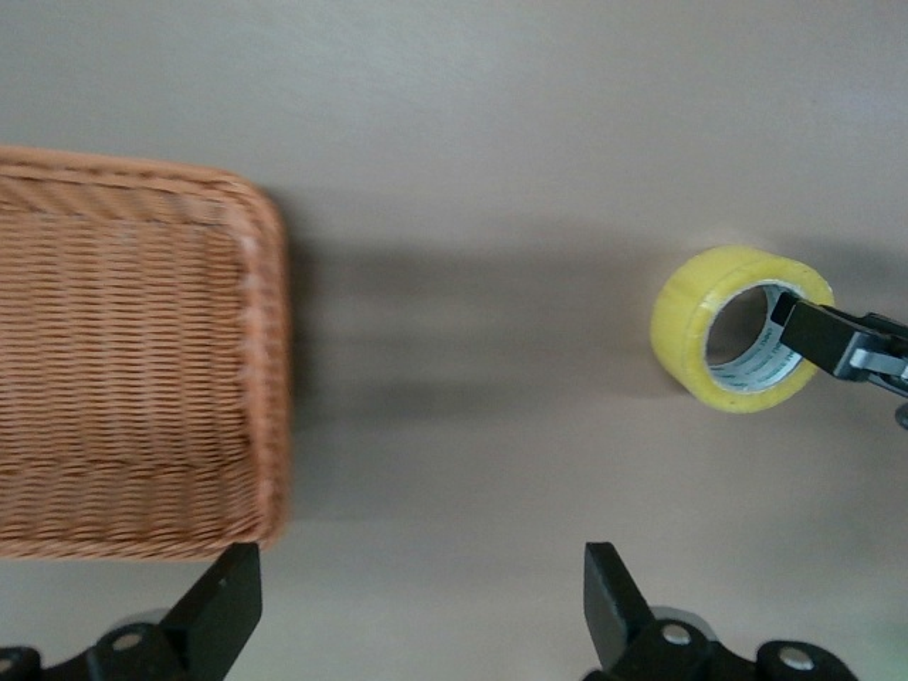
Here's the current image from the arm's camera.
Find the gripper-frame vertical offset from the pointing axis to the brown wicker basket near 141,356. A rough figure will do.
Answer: Shift 4 cm up.
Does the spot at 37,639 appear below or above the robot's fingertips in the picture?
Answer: The spot at 37,639 appears below the robot's fingertips in the picture.
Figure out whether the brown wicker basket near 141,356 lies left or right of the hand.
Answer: From what I can see, left.
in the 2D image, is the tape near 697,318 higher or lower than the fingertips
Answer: The tape near 697,318 is higher in the 2D image.
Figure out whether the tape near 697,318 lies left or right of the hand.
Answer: From what I can see, right.
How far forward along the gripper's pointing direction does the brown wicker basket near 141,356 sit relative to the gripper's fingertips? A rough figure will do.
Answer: Roughly 20 cm.
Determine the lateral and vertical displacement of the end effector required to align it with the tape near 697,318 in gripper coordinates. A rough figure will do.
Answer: It's 17 cm right and 6 cm up.
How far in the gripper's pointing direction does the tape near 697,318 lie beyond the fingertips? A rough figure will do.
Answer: I'd say 20 cm.
